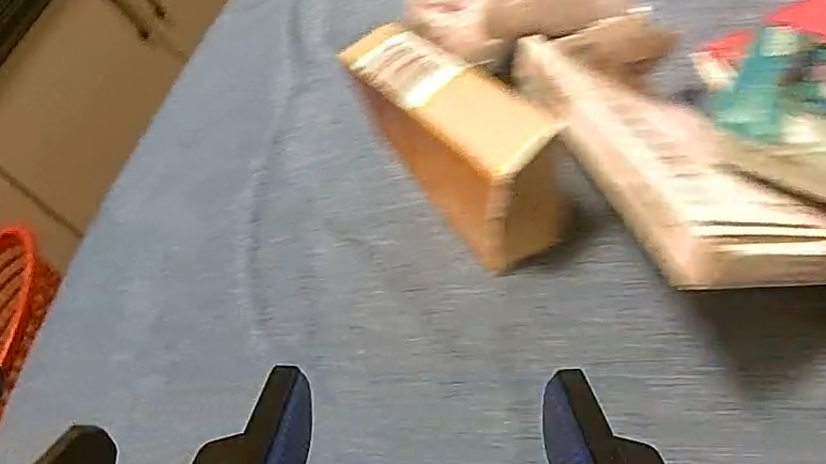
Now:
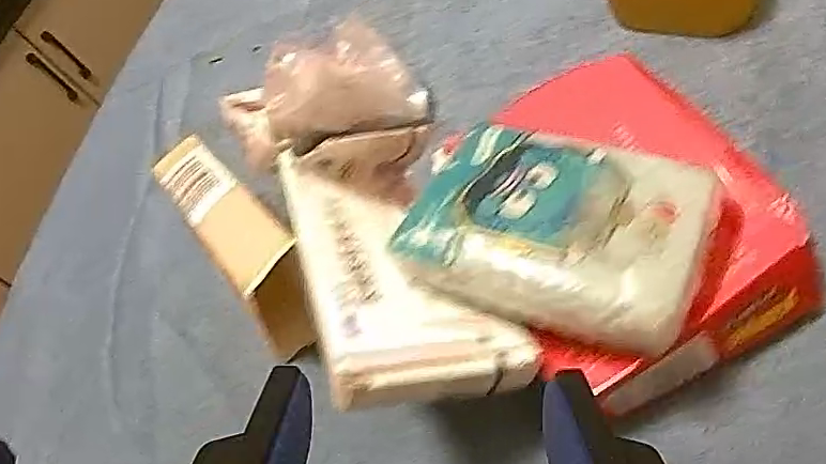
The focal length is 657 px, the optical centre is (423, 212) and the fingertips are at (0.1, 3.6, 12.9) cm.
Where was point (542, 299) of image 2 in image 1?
out of view
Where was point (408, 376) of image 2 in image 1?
[758, 250]
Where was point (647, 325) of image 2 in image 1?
out of view
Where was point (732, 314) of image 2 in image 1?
out of view
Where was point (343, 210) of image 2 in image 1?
[614, 96]
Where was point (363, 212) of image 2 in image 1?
[632, 101]
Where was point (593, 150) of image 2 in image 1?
out of view
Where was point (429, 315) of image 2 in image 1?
[750, 197]
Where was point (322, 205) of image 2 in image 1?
[593, 88]
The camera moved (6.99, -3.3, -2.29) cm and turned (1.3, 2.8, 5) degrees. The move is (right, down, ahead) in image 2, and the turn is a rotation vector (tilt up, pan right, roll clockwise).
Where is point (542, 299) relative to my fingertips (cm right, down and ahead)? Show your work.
Match in image 1: out of view, so can't triangulate
Estimated depth: about 15.2 cm
Right of the camera = (x - centre x) * depth / focal length = (542 - 423) * 15.2 / 657 = 2.8 cm
Down from the camera = (y - centre y) * depth / focal length = (299 - 212) * 15.2 / 657 = 2.0 cm
Offset = (right, down, depth) - fingertips = (2.8, 2.0, 15.2) - (0.1, 3.6, 12.9) = (2.7, -1.6, 2.3) cm
Between the fingers? no
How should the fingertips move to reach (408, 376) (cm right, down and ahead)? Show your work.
Match in image 1: (758, 250)
Lens distortion: too large to triangulate
Estimated depth: about 15.2 cm
Right of the camera = (x - centre x) * depth / focal length = (408 - 423) * 15.2 / 657 = -0.3 cm
Down from the camera = (y - centre y) * depth / focal length = (376 - 212) * 15.2 / 657 = 3.8 cm
Offset = (right, down, depth) - fingertips = (-0.3, 3.8, 15.2) - (0.1, 3.6, 12.9) = (-0.4, 0.2, 2.3) cm
Between the fingers? no
